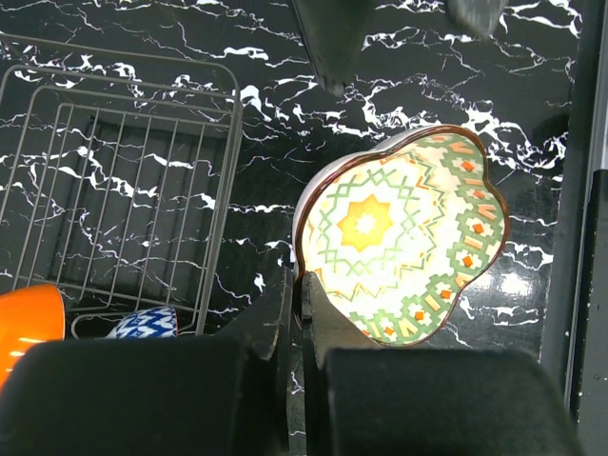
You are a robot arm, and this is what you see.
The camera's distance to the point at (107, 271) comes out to 0.401m.
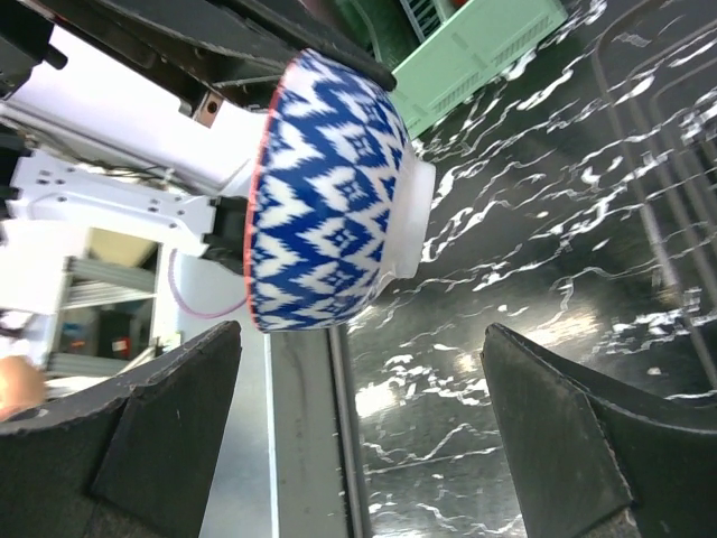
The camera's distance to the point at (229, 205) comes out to 0.535m.
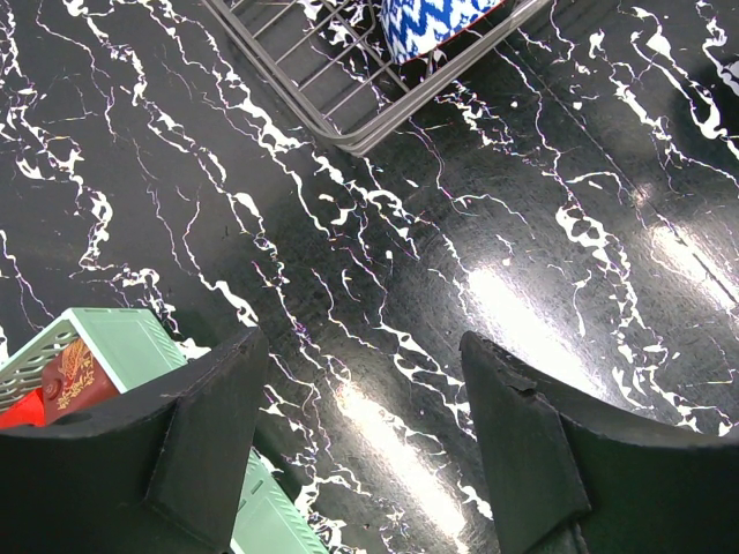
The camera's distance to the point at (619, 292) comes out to 0.338m.
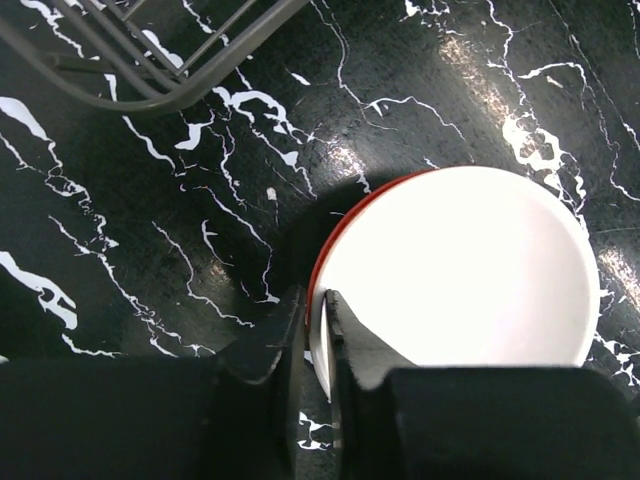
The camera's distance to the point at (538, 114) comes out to 0.216m.
